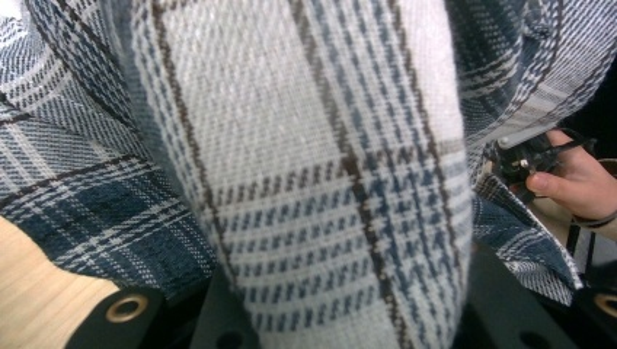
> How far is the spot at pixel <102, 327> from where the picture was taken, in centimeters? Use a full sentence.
The distance from the camera to the spot at pixel <102, 327> is 6.1 centimeters.
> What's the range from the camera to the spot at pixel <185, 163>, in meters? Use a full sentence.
In this image, the depth of the spot at pixel <185, 163> is roughly 0.055 meters.
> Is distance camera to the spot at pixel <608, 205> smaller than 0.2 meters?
no
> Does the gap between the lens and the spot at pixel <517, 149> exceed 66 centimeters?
no
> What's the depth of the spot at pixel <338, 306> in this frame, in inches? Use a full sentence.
The spot at pixel <338, 306> lies at roughly 2.0 inches from the camera.
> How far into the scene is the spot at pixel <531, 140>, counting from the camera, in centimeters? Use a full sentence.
The spot at pixel <531, 140> appears at a camera distance of 28.8 centimeters.
